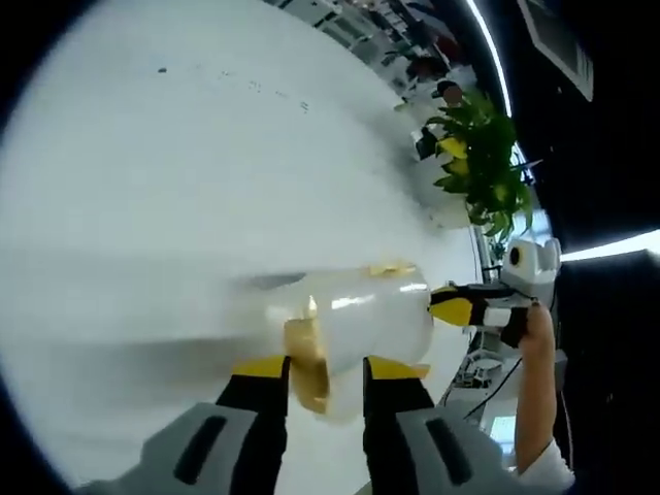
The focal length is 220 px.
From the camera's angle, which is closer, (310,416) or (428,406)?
(428,406)

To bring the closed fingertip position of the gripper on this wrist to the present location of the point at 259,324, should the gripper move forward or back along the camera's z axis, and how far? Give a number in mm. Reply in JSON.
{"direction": "forward", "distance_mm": 43}

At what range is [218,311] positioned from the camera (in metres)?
0.145

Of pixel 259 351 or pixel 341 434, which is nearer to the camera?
pixel 259 351

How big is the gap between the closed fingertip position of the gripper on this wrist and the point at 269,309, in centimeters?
7.0

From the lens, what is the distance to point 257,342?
0.531 feet

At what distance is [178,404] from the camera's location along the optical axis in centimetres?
10.2

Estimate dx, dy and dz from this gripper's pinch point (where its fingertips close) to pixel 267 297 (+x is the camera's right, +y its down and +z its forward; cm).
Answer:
(-4.7, -1.5, 5.4)

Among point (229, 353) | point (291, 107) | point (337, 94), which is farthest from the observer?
point (337, 94)

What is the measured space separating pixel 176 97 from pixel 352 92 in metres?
0.409

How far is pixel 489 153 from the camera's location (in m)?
0.304

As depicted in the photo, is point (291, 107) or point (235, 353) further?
point (291, 107)

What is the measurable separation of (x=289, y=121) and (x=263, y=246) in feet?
0.570

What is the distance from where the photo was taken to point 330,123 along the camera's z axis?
0.302m

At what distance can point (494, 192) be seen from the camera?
341 millimetres

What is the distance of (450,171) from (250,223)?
0.394 metres

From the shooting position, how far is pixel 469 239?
1055mm

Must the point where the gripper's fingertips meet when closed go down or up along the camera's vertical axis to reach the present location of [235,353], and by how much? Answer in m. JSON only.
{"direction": "down", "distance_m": 0.025}

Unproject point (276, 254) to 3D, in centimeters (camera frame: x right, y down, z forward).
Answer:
(-4.5, -0.1, 19.3)

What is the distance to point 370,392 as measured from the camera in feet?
0.265

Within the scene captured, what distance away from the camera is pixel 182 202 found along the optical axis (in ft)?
0.455

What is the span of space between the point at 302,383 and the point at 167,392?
0.104 metres

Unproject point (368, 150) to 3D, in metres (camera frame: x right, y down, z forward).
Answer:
(0.079, -0.198, 0.368)

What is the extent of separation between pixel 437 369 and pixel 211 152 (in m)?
0.573

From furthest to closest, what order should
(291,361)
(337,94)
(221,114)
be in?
(337,94) → (221,114) → (291,361)

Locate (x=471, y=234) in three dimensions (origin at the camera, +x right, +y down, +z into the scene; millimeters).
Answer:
(949, -139, 1187)

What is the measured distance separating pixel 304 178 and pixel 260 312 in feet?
0.501
